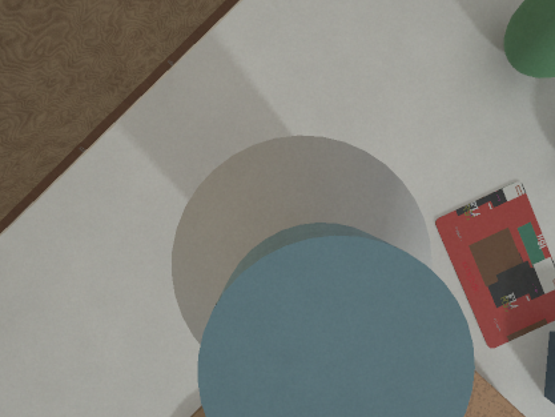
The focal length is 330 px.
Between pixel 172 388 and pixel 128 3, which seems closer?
pixel 172 388

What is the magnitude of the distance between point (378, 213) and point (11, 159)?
0.797 meters

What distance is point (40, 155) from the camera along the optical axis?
708 millimetres

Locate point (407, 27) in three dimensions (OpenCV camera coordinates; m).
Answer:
(0.071, -0.098, 0.182)

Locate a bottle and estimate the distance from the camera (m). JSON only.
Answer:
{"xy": [320, 313], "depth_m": 0.035}

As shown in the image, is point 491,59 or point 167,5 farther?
point 167,5

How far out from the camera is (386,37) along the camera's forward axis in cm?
18.3

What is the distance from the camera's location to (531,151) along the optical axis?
0.613 ft

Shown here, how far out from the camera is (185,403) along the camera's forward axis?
0.640ft

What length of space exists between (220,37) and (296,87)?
0.048 meters

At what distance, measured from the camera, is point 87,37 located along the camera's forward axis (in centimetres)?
55.2

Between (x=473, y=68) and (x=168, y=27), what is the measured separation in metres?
0.668

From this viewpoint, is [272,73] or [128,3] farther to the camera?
[128,3]

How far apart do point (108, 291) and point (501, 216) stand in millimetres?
229

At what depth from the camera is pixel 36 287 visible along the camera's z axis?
0.191 metres

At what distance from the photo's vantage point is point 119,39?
0.610 m

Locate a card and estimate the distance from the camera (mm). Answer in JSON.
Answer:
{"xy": [503, 265], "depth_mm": 190}

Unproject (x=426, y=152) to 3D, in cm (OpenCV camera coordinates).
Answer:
(8.4, -3.1, 18.7)

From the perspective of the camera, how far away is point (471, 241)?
18.9cm
